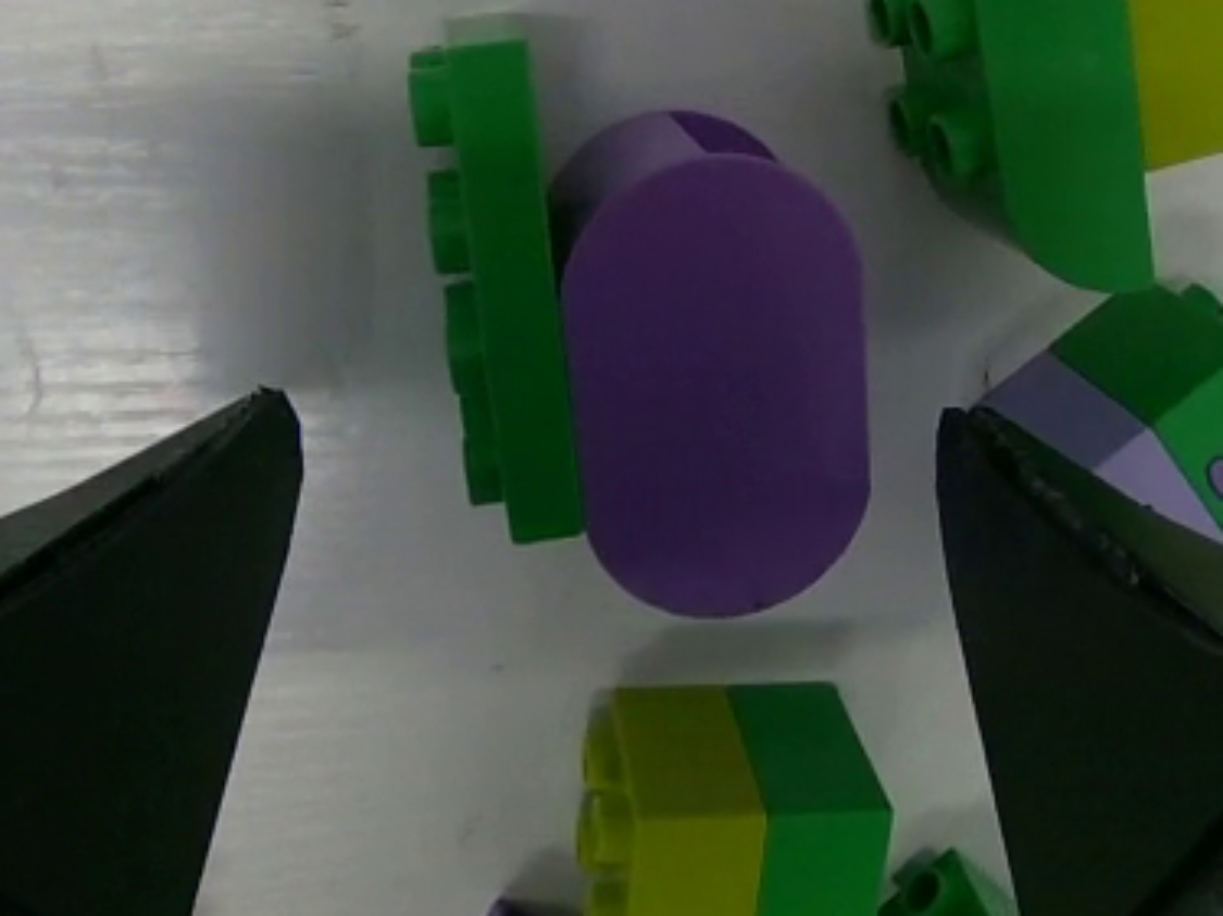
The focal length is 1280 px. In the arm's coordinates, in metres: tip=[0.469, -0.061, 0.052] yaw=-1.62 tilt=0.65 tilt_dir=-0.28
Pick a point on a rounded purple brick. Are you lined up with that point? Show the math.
Rounded purple brick: at (715, 376)
Where the gripper would land if lowered vertically: (605, 398)
Offset right in the picture ≈ 0.014 m
Offset up in the picture ≈ 0.002 m
Picture right, in the arm's axes = (cos(yaw), sin(yaw)) = (cos(-1.62), sin(-1.62)) = (-0.049, -0.999)
Picture up, in the arm's axes = (-sin(yaw), cos(yaw)) = (0.999, -0.049)
Move = offset right * picture right + offset up * picture up = 0.014 * (-0.049, -0.999) + 0.002 * (0.999, -0.049) = (0.001, -0.014) m
Goal = tip + move = (0.469, -0.061) + (0.001, -0.014) = (0.470, -0.075) m
Length of the move = sqrt(0.001^2 + (-0.014)^2) = 0.014 m
Lined up (within 0.02 m)? 0.014 < 0.02, so yes
